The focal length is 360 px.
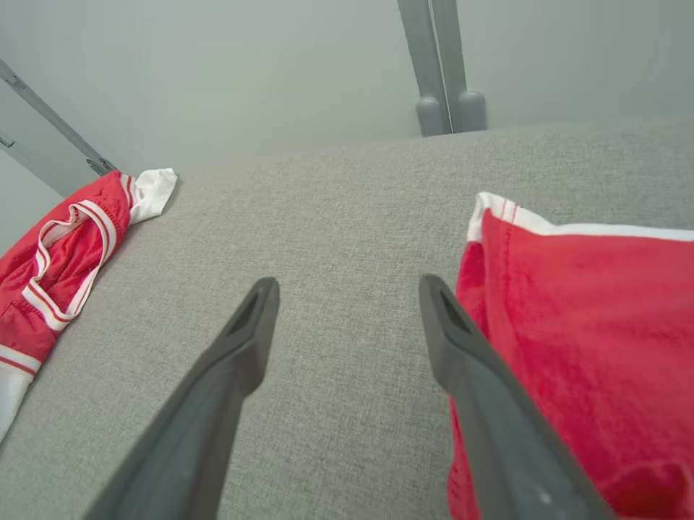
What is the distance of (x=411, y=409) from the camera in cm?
17.7

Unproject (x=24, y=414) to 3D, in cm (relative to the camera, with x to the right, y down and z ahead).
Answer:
(-27.7, 13.3, 28.7)

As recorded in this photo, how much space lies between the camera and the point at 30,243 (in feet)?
1.274

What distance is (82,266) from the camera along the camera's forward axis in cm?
36.7

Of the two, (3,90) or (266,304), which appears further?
(3,90)

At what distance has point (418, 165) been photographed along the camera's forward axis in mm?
295

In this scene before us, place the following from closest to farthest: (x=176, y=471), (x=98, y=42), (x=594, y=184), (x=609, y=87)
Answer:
(x=176, y=471) → (x=594, y=184) → (x=609, y=87) → (x=98, y=42)

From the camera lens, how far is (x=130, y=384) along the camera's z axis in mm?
255

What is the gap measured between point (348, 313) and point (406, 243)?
0.061 meters

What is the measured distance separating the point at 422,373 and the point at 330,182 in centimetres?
19.3

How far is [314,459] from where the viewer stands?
17.9cm

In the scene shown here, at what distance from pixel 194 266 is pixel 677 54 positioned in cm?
60.4

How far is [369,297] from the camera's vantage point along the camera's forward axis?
224mm

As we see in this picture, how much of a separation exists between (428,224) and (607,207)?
102 mm

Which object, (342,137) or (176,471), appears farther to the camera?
(342,137)

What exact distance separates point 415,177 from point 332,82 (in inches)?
16.12

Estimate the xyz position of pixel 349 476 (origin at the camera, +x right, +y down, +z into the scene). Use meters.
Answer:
(0.001, 0.103, 0.169)

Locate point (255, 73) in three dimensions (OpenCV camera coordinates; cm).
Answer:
(-16.7, -34.1, 64.2)

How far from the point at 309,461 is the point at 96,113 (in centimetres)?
105.7

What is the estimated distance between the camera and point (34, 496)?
0.769ft

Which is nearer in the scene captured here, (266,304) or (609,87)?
(266,304)

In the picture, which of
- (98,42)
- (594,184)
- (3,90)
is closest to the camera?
(594,184)

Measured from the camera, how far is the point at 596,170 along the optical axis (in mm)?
229
